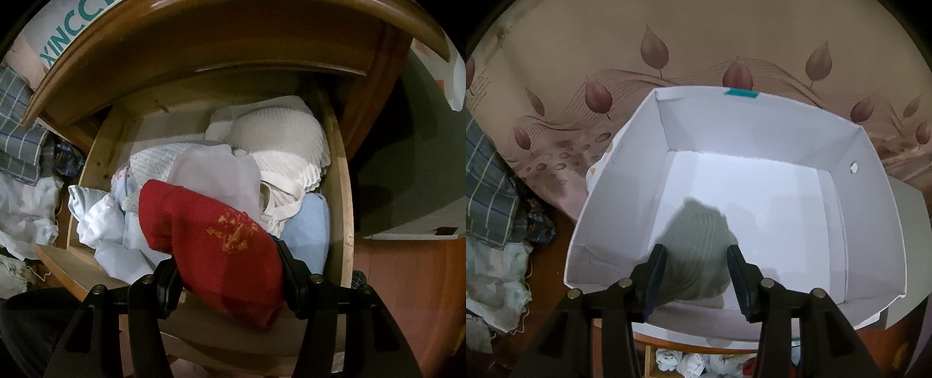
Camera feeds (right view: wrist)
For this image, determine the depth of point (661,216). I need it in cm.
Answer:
23.1cm
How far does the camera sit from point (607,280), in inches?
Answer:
5.3in
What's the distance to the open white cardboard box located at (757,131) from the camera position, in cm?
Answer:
22.2cm
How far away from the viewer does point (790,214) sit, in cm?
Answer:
22.1cm
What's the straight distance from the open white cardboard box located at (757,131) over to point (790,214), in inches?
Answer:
4.9in
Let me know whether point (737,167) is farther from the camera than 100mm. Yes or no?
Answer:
yes
